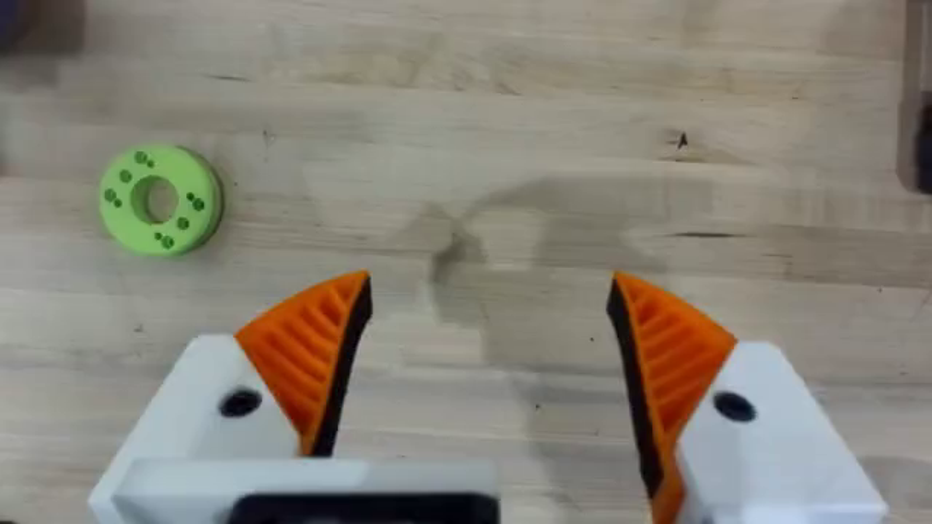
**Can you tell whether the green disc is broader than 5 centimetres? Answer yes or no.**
Yes

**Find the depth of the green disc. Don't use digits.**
Forty-two centimetres

